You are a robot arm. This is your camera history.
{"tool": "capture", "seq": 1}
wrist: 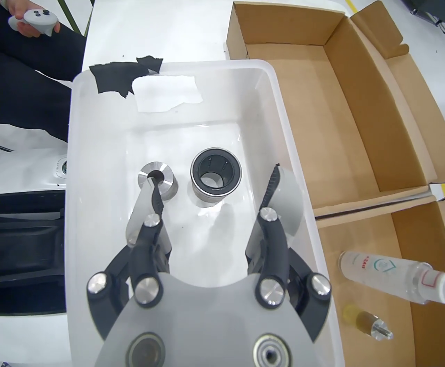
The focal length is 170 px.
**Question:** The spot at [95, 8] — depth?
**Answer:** 29.7 cm.

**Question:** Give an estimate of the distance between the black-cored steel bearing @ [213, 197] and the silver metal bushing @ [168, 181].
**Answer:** 5.0 cm.

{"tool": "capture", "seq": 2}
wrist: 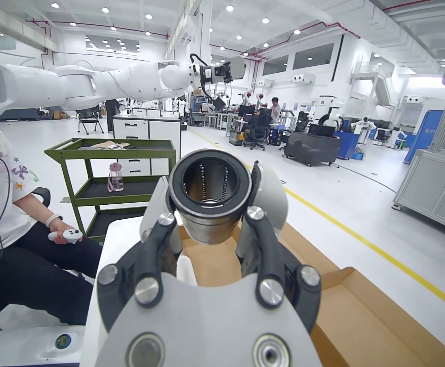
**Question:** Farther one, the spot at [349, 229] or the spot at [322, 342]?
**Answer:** The spot at [349, 229].

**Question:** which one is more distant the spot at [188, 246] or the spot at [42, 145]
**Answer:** The spot at [42, 145].

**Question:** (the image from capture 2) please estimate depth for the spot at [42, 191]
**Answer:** 76.2 cm.

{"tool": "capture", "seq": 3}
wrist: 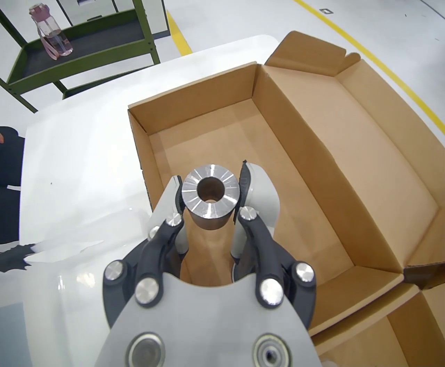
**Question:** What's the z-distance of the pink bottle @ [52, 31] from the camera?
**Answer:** 63.3 cm.

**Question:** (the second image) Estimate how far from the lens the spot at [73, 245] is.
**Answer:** 66.8 cm.

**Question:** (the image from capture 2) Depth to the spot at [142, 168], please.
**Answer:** 201.8 cm.

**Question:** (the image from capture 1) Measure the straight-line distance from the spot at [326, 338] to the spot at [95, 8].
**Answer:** 59.4 cm.

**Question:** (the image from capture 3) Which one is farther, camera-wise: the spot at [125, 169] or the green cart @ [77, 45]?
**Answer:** The green cart @ [77, 45].

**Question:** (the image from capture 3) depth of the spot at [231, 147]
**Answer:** 27.3 cm.

